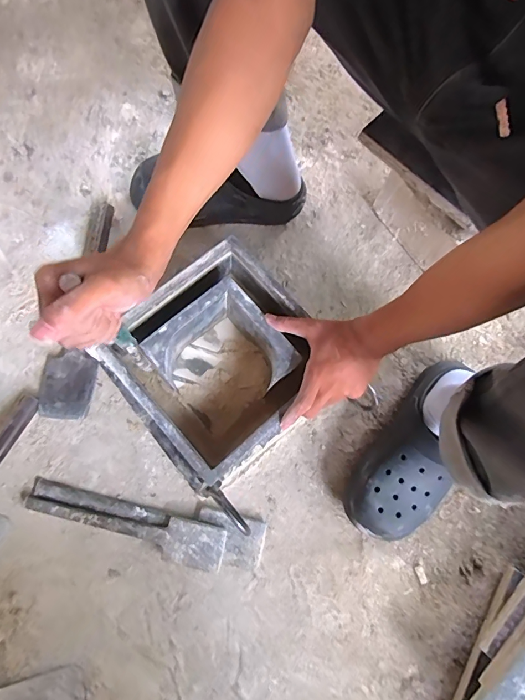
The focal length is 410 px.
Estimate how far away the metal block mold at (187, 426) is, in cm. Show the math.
Edge pixels: (102, 344), (245, 525)
Physical size across the view ≈ 30.9 cm
Size in pixels = √((245 - 102)² + (525 - 344)²) = 231 px
Distance from the camera = focal length · physical size / size in pixels = 410 · 30.9 / 231 = 54.8 cm
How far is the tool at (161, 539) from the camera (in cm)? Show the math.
Edge pixels: (24, 503), (221, 552)
Physical size across the view ≈ 27.8 cm
Size in pixels = √((221 - 24)² + (552 - 503)²) = 203 px
Distance from the camera = focal length · physical size / size in pixels = 410 · 27.8 / 203 = 56.1 cm
